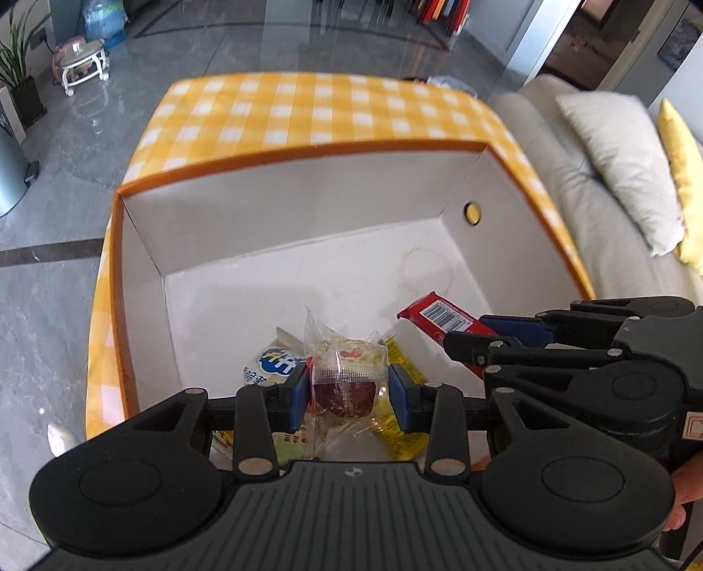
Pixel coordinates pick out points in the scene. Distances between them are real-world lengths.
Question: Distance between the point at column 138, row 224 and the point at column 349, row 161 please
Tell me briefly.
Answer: roughly 6.1 inches

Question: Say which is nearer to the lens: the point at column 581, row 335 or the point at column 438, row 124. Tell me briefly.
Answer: Should be the point at column 581, row 335.

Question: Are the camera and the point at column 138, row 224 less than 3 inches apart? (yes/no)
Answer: no

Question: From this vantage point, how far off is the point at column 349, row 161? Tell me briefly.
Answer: 8.6 inches or so.

